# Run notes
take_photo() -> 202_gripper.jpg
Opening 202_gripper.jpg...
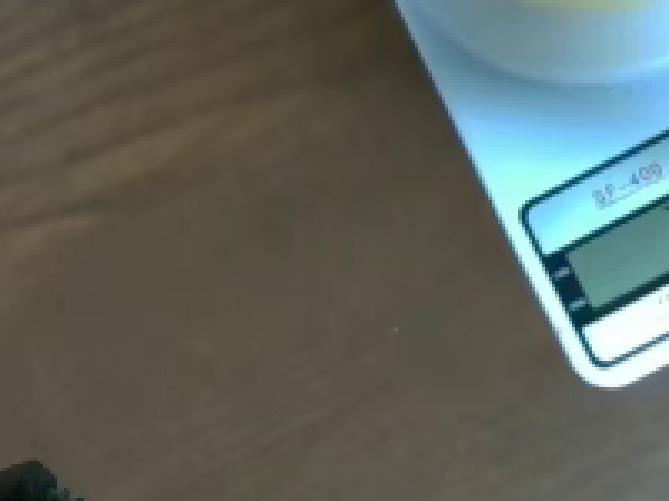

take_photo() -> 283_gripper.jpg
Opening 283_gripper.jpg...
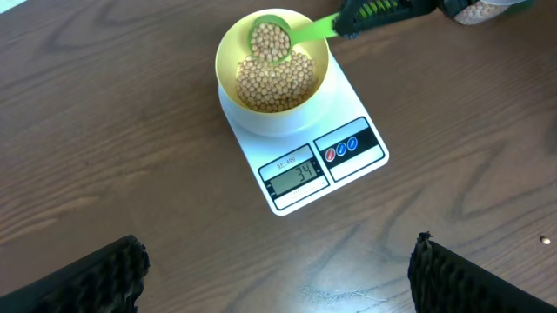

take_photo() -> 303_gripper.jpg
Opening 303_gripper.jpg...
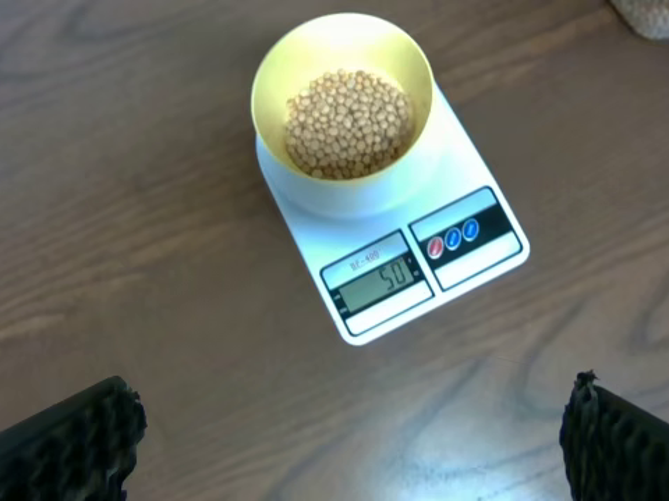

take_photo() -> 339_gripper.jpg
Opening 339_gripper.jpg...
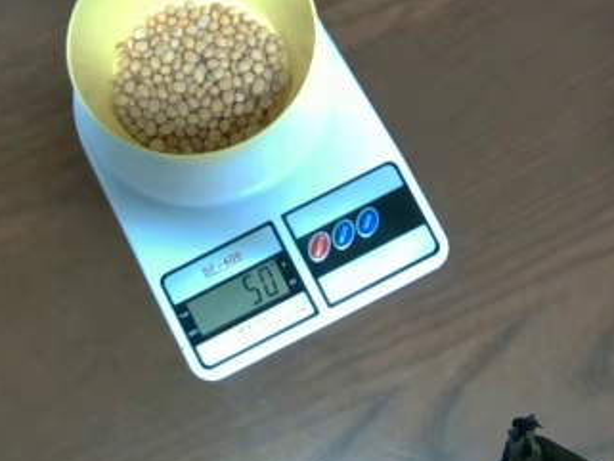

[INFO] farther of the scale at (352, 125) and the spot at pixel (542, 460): the scale at (352, 125)
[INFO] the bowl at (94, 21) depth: 300 mm
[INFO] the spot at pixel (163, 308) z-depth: 319 mm
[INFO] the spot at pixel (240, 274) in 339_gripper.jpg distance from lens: 326 mm
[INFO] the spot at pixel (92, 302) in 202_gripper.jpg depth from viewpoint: 392 mm
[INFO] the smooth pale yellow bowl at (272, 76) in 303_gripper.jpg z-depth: 310 mm
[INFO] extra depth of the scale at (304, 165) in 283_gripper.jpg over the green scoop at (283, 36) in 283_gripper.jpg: 45 mm
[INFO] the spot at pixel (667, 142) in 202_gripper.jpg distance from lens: 314 mm
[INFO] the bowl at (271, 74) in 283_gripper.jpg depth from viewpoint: 318 mm
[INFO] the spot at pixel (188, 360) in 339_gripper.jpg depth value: 317 mm
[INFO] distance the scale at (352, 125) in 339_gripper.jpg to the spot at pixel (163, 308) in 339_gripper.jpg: 142 mm
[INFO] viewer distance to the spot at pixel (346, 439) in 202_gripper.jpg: 357 mm
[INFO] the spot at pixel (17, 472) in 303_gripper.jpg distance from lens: 67 mm
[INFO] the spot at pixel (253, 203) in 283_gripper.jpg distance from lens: 343 mm
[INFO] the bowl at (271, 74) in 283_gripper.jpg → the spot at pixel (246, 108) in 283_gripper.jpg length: 50 mm
